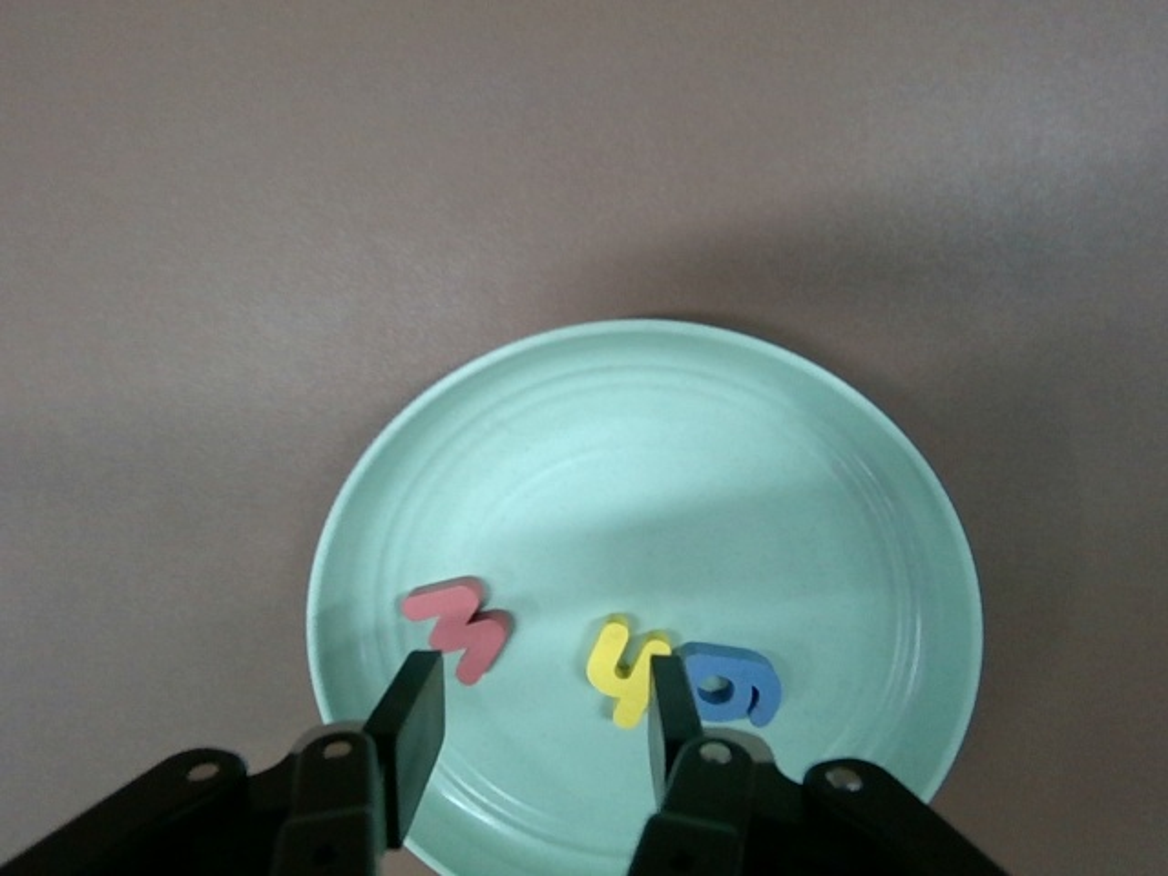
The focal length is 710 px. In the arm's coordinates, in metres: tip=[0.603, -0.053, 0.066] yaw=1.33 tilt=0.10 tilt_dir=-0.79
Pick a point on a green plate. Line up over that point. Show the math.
Green plate: at (676, 475)
Going straight down, the gripper lands at: (568, 601)
Gap right in the image ≈ 0.035 m
Gap up in the image ≈ 0.042 m
Image right, in the arm's axes = (cos(yaw), sin(yaw)) = (cos(1.33), sin(1.33)) = (0.238, 0.971)
Image up, in the arm's axes = (-sin(yaw), cos(yaw)) = (-0.971, 0.238)
Move = gap right * image right + gap up * image up = 0.035 * (0.238, 0.971) + 0.042 * (-0.971, 0.238) = (-0.032, 0.044) m
Target = tip + move = (0.603, -0.053) + (-0.032, 0.044) = (0.571, -0.009) m
Length of the move = sqrt((-0.032)^2 + 0.044^2) = 0.054 m
Lined up before the move (within 0.02 m)? 0.054 >= 0.02, so no
